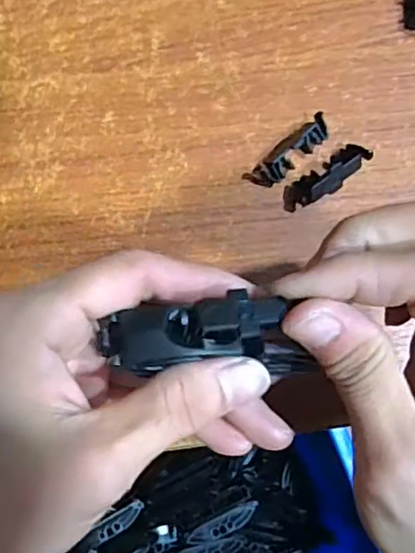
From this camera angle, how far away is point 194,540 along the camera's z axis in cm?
59.1

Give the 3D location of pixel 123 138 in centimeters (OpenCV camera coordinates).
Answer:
(-3.5, -5.7, 26.1)

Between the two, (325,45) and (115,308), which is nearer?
(115,308)

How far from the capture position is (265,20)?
0.28 metres

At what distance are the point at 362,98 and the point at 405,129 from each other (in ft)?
0.07

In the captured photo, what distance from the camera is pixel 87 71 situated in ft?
0.87

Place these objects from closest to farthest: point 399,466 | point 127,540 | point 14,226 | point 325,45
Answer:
point 399,466
point 14,226
point 325,45
point 127,540

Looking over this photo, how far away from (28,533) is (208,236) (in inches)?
5.61

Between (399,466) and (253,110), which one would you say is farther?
(253,110)

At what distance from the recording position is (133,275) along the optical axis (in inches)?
6.60

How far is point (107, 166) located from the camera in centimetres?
25.7

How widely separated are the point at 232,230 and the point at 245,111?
52 millimetres

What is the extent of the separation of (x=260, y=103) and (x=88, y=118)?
0.239ft

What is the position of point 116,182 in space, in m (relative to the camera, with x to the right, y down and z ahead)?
(-0.038, -0.038, 0.256)

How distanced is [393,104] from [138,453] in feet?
0.64

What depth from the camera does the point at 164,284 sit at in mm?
172

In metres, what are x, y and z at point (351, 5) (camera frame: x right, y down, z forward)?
(0.062, -0.117, 0.282)

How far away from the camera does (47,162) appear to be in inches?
10.06

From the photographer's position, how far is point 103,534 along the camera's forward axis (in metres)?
0.57

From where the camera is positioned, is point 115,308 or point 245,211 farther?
point 245,211

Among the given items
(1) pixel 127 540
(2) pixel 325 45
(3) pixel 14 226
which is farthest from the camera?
(1) pixel 127 540

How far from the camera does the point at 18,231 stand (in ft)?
0.82

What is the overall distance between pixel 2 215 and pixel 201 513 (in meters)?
0.44
